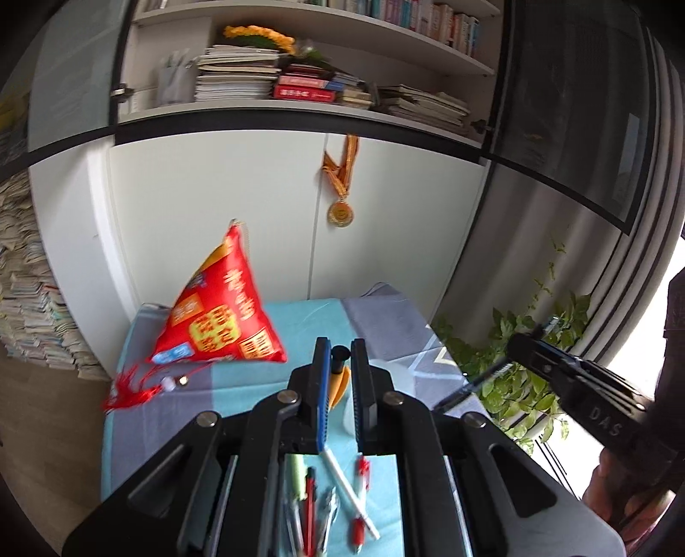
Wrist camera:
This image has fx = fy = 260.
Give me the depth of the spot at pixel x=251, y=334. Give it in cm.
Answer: 33.8 cm
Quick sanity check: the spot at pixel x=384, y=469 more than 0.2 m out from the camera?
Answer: yes
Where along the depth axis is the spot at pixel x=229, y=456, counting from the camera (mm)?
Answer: 58 mm
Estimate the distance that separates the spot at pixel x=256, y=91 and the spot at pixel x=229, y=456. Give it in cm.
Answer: 64.5 cm
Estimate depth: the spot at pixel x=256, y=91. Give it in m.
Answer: 0.461 m
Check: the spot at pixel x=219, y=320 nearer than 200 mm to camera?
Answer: no
